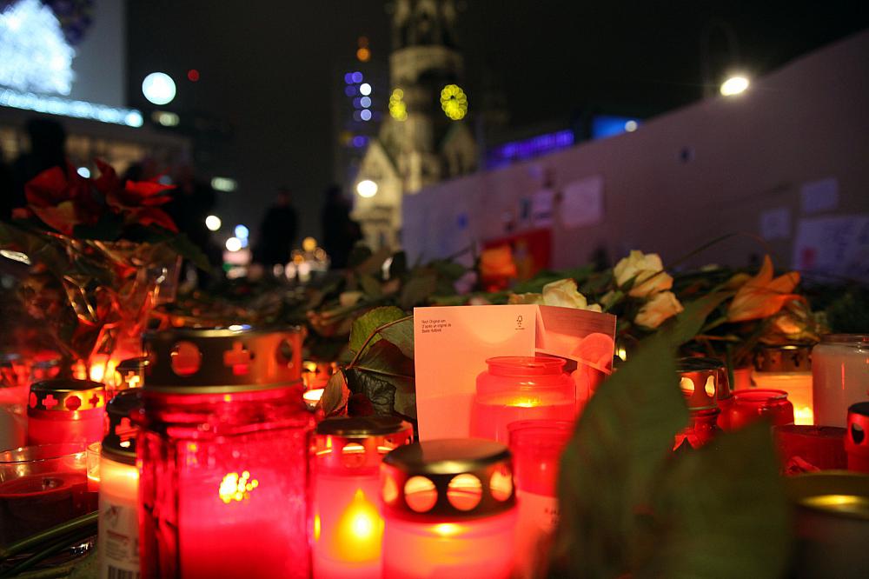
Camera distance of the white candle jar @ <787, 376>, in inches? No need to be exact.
31 inches, roughly.
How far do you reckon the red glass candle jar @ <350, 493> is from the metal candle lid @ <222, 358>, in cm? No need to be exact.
roughly 10 centimeters
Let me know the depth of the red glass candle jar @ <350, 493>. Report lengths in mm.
Around 453 millimeters.
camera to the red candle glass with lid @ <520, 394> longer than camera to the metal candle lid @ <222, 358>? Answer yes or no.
Yes.
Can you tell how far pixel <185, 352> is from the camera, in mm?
I'd estimate 443 millimeters.
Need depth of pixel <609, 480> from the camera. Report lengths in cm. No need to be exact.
About 38 centimeters.
